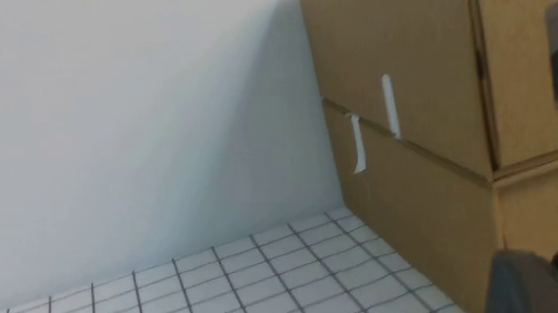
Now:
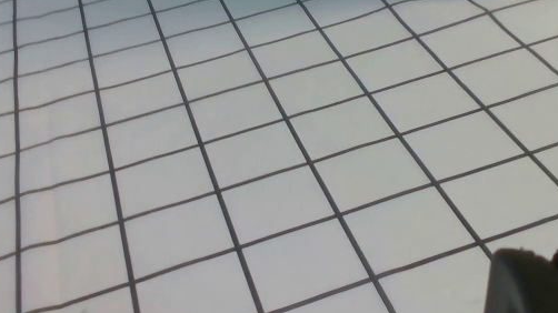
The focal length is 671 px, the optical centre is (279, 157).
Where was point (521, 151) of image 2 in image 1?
out of view
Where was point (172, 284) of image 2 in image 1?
out of view
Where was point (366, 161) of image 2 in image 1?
out of view
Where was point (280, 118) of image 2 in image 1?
out of view
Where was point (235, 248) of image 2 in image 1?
out of view
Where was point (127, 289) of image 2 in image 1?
out of view
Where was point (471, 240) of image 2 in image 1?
out of view
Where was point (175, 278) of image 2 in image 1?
out of view
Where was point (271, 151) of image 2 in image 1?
out of view
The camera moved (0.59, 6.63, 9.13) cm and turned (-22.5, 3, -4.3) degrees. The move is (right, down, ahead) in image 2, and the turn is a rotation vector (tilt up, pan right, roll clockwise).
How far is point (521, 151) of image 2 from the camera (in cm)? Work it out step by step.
Same point in image 1: out of view, so can't triangulate
Estimated depth ~ 32.6 cm
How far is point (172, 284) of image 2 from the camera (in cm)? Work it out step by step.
Same point in image 1: out of view, so can't triangulate
Estimated depth ~ 29.1 cm
